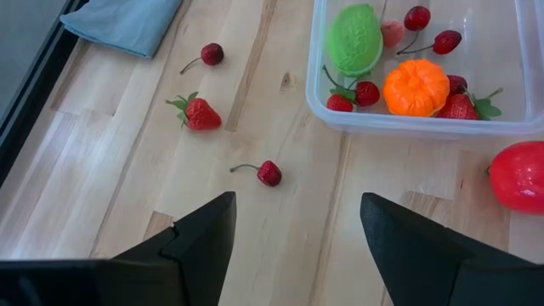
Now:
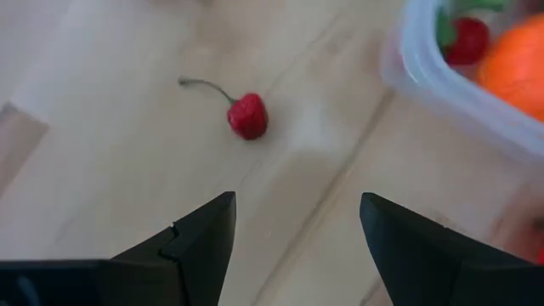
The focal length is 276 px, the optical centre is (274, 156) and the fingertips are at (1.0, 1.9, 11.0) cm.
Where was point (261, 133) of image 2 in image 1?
[279, 180]
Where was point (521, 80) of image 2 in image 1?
[400, 97]
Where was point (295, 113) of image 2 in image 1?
[295, 164]
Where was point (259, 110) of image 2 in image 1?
[273, 167]
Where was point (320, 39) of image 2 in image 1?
[294, 123]
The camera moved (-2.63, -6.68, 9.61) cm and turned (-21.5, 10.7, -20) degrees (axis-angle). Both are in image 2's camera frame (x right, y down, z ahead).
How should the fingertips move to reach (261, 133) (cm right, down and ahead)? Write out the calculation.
In image 1: (279, 180)
Lens distortion: small
Corrected for the turn = (279, 180) rotated by (21.5, -10.7, 20) degrees = (236, 66)
Parallax in y = 66 − 133 = -67 px
Pixels from centre = 66 − 156 = -90 px
Depth = (focal length × move down − pixels from centre × move ahead) ÷ parallax = (276 × (-6.68) − (-90) × 9.61) ÷ (-67) = (-1843.68 − (-864.9)) ÷ (-67) = -978.78 ÷ (-67) = 14.6 cm
Right of the camera = (x − centre x) × depth ÷ focal length = (261 − 274) × 14.6 ÷ 276 = -0.7 cm
Down from the camera = (y − centre y) × depth ÷ focal length = (133 − 156) × 14.6 ÷ 276 = -1.2 cm
Offset = (right, down, depth) − fingertips = (-0.7, -1.2, 14.6) − (1.0, 1.9, 11.0) = (-1.7, -3.1, 3.6) cm
Between the fingers? no
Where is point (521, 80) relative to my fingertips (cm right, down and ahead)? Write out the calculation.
In image 1: (400, 97)
Lens distortion: small
Corrected for the turn = (400, 97) rotated by (21.5, -10.7, 20) degrees = (386, 29)
Parallax in x = 386 − 521 = -135 px
Pixels from centre = 386 − 274 = 112 px
Depth = (focal length × move right − pixels from centre × move ahead) ÷ parallax = (276 × (-2.63) − 112 × 9.61) ÷ (-135) = (-725.88 − 1076.32) ÷ (-135) = -1802.2 ÷ (-135) = 13.3 cm
Right of the camera ≈ 12.0 cm
Down from the camera ≈ -3.8 cm
Offset = (right, down, depth) − fingertips = (12.0, -3.8, 13.3) − (1.0, 1.9, 11.0) = (11.0, -5.7, 2.3) cm
Between the fingers? no
